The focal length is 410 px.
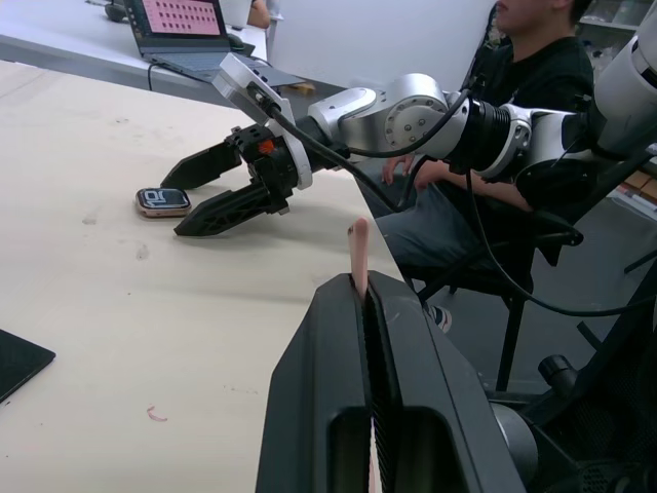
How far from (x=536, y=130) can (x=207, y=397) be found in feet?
1.111

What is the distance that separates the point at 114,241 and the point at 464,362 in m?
0.280

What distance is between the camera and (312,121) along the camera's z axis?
33.9cm

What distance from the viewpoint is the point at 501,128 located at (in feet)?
1.148

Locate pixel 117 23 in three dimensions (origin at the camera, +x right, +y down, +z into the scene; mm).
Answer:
(-528, -573, 1026)

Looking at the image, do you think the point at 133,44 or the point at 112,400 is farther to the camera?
the point at 133,44

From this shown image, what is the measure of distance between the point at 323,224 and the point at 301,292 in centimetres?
10.8

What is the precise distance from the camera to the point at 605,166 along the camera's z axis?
1.095ft

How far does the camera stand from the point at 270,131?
324 millimetres

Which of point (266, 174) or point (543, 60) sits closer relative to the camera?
point (266, 174)

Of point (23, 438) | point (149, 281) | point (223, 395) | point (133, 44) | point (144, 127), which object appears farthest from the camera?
point (133, 44)

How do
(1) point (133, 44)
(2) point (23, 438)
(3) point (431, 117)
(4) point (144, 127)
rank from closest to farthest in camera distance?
(2) point (23, 438), (3) point (431, 117), (4) point (144, 127), (1) point (133, 44)

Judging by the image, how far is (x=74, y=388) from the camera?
0.191 m

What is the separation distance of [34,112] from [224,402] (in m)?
0.408

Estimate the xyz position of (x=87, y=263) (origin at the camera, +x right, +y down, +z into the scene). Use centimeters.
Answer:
(-15.3, 1.0, 26.1)

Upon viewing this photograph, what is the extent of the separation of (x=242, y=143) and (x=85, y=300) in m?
0.162

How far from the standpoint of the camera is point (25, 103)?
0.441 meters

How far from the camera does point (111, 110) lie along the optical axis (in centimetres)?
48.7

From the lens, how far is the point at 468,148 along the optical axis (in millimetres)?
355

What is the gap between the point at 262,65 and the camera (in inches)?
42.63

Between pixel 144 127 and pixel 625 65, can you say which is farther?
pixel 144 127

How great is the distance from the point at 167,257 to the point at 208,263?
0.093 feet

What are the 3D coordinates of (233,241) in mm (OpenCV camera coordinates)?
(-73, -5, 323)
